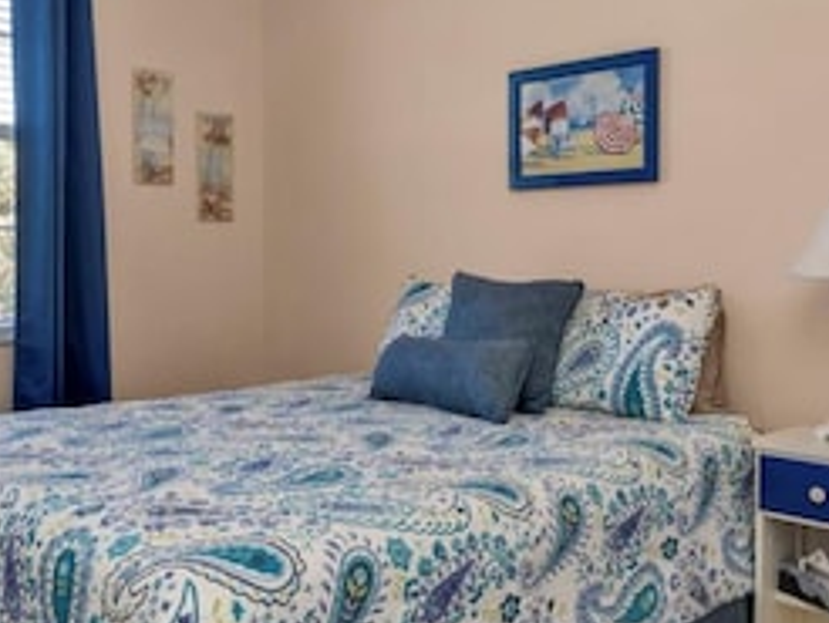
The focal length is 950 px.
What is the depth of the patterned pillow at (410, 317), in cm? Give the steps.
Edges: (448, 281), (380, 354)
True span ≈ 34.6 cm
Span in the image = √((448 − 380)² + (354 − 281)²) = 100 px
Distance from the camera = focal length × true span / span in the image = 950 × 34.6 / 100 = 328.7 cm
